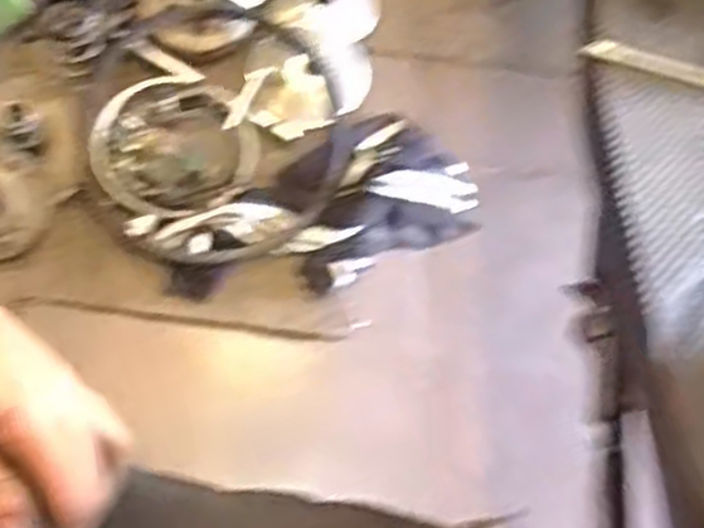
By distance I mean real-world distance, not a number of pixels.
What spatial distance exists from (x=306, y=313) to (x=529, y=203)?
258 mm

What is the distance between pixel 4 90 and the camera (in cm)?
88.4

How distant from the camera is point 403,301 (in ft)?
3.012

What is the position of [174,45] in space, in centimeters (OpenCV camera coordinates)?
(-19.0, -23.3, 95.3)

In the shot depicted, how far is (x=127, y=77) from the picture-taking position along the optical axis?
92.3cm

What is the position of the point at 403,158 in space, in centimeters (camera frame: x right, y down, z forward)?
(4.8, -10.7, 93.3)

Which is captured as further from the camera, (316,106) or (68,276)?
(316,106)

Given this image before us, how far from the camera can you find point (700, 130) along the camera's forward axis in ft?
2.143

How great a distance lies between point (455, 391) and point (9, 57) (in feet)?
1.828

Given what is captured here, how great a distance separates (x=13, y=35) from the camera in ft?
2.986

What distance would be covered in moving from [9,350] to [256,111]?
0.604m

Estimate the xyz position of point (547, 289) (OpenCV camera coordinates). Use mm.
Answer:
(179, 20, 938)

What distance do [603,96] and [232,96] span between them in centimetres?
39.3

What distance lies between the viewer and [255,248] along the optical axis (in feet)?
2.922

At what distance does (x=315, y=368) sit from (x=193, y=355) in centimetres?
11.8

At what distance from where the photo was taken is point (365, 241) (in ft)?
2.991

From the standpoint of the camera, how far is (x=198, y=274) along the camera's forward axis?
34.76 inches

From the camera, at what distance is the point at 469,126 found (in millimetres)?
1000

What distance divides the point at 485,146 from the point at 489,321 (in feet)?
0.621
